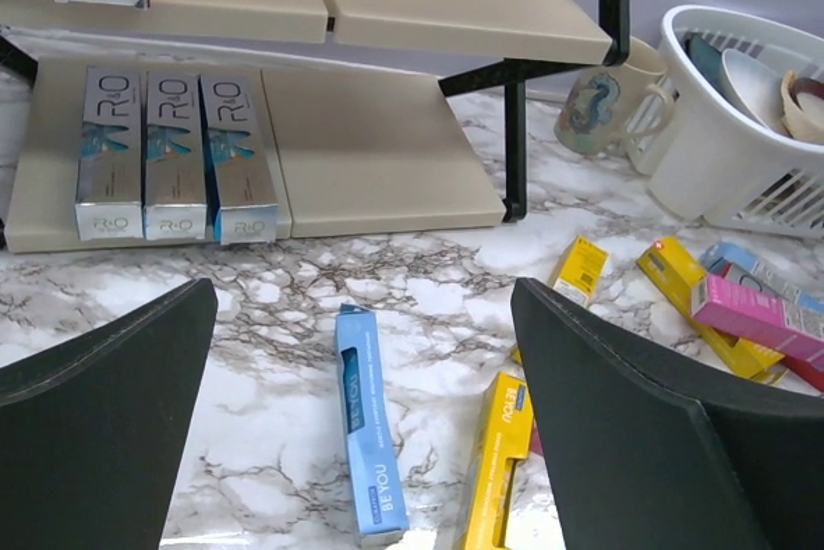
In this photo, the way the light blue carton at pixel 382,518 must go, left or right, to reach the yellow carton at pixel 506,416 is right.
Along the image's vertical axis, the yellow carton at pixel 506,416 is displaced from the light blue carton at pixel 382,518 in this direction: up.
